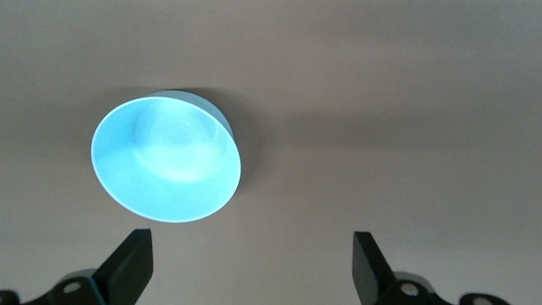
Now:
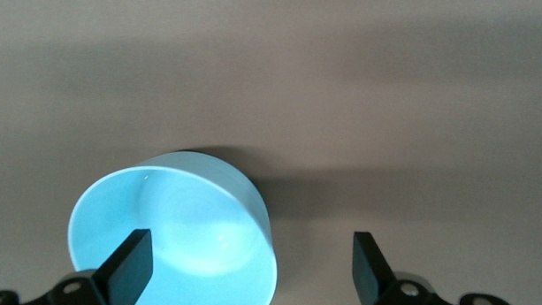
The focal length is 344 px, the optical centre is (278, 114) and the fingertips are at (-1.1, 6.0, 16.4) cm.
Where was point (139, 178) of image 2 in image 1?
[138, 109]
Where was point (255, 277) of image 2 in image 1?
[222, 181]
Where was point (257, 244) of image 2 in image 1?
[224, 159]
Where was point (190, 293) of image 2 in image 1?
[174, 194]
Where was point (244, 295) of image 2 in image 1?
[213, 193]
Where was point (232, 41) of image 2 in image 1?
[218, 11]
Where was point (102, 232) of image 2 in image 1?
[108, 151]
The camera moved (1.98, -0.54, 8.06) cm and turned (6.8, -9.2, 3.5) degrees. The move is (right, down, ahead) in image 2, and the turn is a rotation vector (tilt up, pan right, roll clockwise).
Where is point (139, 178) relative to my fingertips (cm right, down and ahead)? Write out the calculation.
Same point in image 1: (138, 109)
Lens distortion: small
Corrected for the turn = (138, 109) rotated by (-6.8, 9.2, -3.5) degrees = (199, 156)
Shift in x = 199 - 139 = 60 px
Pixels from centre = 199 - 278 = -79 px
Depth = (focal length * move right - pixels from centre * move ahead) / shift = (344 * 1.98 - (-79) * 8.06) / 60 = (681.12 - (-636.74)) / 60 = 1317.86 / 60 = 22.0 cm
Right of the camera = (x - centre x) * depth / focal length = (139 - 278) * 22.0 / 344 = -8.9 cm
Down from the camera = (y - centre y) * depth / focal length = (178 - 114) * 22.0 / 344 = 4.1 cm
From the fingertips = (right, down, depth) - fingertips = (-8.9, 4.1, 22.0) - (-1.1, 6.0, 16.4) = (-7.8, -1.9, 5.6) cm
If I closed now, would that point be between the fingertips? no
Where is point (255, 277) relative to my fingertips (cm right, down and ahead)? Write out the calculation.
Same point in image 1: (222, 181)
Lens distortion: small
Corrected for the turn = (222, 181) rotated by (-6.8, 9.2, -3.5) degrees = (282, 225)
Shift in y = 225 - 277 = -52 px
Pixels from centre = 225 - 114 = 111 px
Depth = (focal length * move down - pixels from centre * move ahead) / shift = (344 * (-0.54) - 111 * 8.06) / (-52) = (-185.76 - 894.66) / (-52) = -1080.42 / (-52) = 20.8 cm
Right of the camera = (x - centre x) * depth / focal length = (255 - 278) * 20.8 / 344 = -1.4 cm
Down from the camera = (y - centre y) * depth / focal length = (277 - 114) * 20.8 / 344 = 9.9 cm
From the fingertips = (right, down, depth) - fingertips = (-1.4, 9.9, 20.8) - (-1.1, 6.0, 16.4) = (-0.3, 3.9, 4.4) cm
If I closed now, would that point be between the fingertips? no
